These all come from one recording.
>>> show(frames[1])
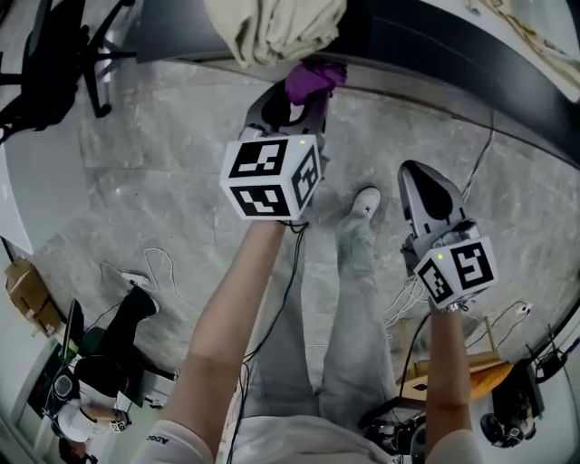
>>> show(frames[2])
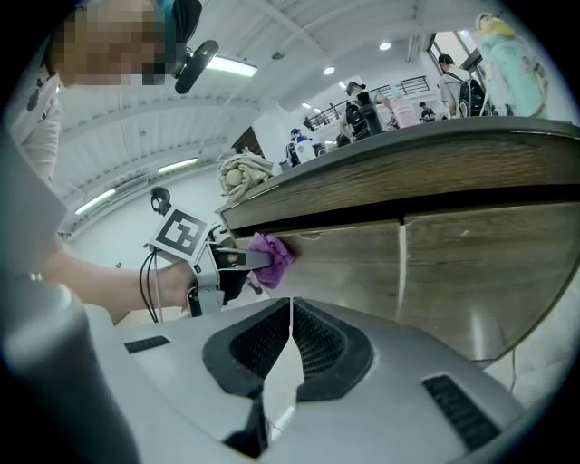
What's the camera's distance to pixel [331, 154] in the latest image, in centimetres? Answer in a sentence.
Relative to the camera, pixel [331, 154] in the latest image sits at a depth of 13.1 centimetres.
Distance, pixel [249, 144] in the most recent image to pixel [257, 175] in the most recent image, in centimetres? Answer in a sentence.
The actual distance between pixel [249, 144] in the most recent image and pixel [257, 175] in the most recent image is close to 443.8 centimetres.
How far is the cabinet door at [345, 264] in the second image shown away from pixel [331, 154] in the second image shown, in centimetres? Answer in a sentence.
Taking depth into account, the cabinet door at [345, 264] in the second image shown and pixel [331, 154] in the second image shown are 15.7 centimetres apart.
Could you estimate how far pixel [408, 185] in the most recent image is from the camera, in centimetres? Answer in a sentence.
The camera depth at pixel [408, 185] in the most recent image is 10.6 centimetres.
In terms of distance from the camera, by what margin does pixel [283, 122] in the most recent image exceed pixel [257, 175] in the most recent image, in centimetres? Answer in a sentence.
Pixel [283, 122] in the most recent image is farther from the camera than pixel [257, 175] in the most recent image by 240.1 centimetres.
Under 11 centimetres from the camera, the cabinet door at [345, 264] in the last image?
Nope
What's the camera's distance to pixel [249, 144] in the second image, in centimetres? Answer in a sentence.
The photo places pixel [249, 144] in the second image at a depth of 366.3 centimetres.
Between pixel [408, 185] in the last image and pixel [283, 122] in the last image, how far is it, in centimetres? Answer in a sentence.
The segment joining pixel [283, 122] in the last image and pixel [408, 185] in the last image has a length of 353.8 centimetres.
